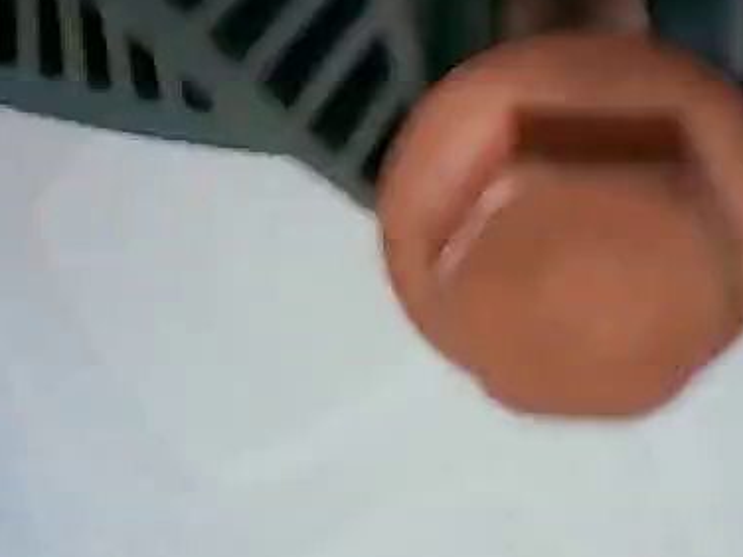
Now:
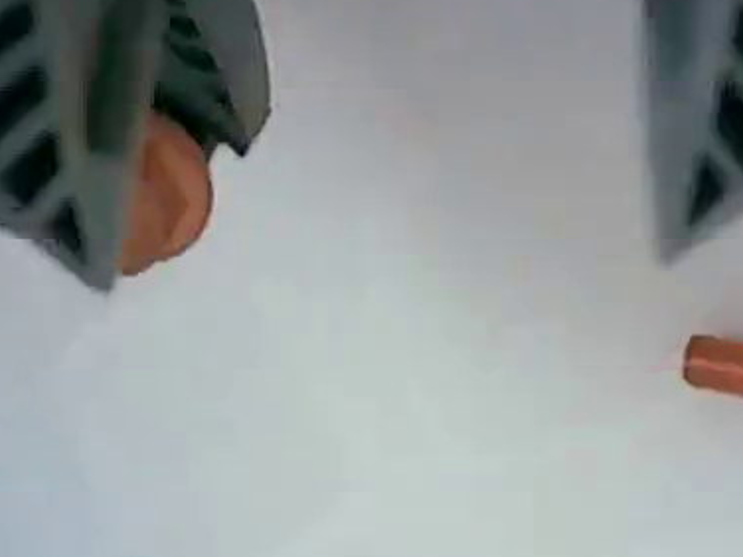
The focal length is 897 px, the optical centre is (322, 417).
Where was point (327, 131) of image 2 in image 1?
out of view
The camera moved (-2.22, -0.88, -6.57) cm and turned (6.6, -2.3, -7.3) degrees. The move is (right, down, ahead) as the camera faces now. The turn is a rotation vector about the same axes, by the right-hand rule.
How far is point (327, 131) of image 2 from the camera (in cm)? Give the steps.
Same point in image 1: out of view, so can't triangulate
Estimated depth ≈ 33.3 cm
